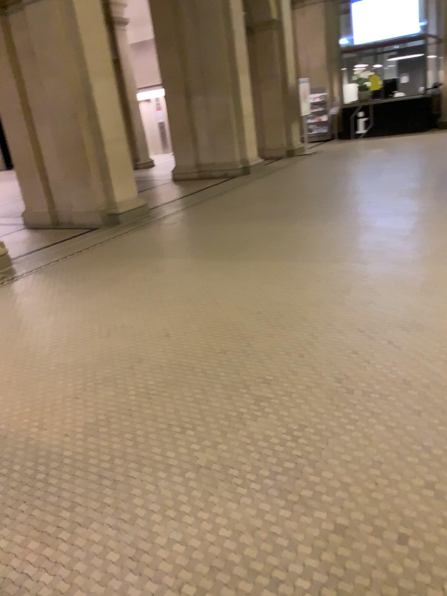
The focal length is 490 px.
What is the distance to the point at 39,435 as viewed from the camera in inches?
94.6

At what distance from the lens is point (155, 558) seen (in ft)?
5.36

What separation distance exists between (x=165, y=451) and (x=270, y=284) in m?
2.05

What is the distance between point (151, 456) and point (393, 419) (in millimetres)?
1072

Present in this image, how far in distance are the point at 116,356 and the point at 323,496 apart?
1.72 metres

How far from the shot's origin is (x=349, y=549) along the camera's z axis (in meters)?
1.57

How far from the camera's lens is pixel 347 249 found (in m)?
4.53

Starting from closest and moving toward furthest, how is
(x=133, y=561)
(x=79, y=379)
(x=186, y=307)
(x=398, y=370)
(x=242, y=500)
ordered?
(x=133, y=561)
(x=242, y=500)
(x=398, y=370)
(x=79, y=379)
(x=186, y=307)

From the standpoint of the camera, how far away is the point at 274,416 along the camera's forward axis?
7.51 feet

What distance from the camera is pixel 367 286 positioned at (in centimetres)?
363

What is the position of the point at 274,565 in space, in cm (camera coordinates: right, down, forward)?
(17, 87, 155)

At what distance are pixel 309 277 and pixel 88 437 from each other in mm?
2281

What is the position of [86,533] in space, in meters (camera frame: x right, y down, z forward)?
(-0.49, 0.87, 1.77)

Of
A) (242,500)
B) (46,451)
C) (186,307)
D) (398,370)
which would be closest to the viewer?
(242,500)

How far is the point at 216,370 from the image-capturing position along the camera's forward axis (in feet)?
9.10

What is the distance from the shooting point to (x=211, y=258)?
189 inches

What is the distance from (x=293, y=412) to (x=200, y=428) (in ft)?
1.45

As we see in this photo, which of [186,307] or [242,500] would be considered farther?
[186,307]

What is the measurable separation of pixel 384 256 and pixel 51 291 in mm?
3022

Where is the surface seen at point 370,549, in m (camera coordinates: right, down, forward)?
(0.47, 0.82, 1.55)

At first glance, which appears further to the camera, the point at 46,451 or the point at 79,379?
the point at 79,379

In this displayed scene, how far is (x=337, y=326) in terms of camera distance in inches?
122
